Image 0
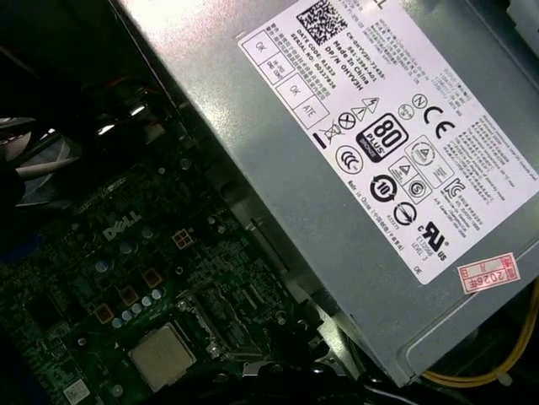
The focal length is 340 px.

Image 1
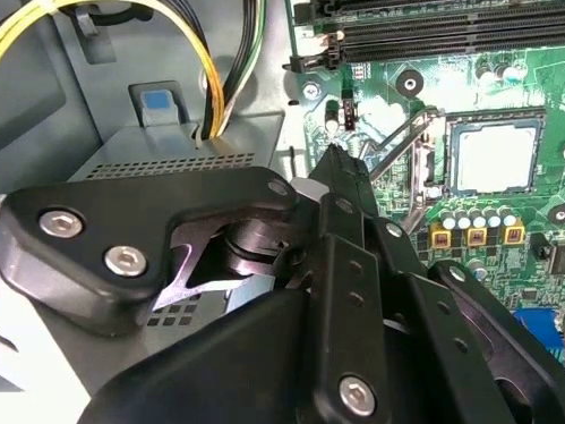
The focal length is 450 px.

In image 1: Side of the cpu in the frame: right.
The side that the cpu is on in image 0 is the left.
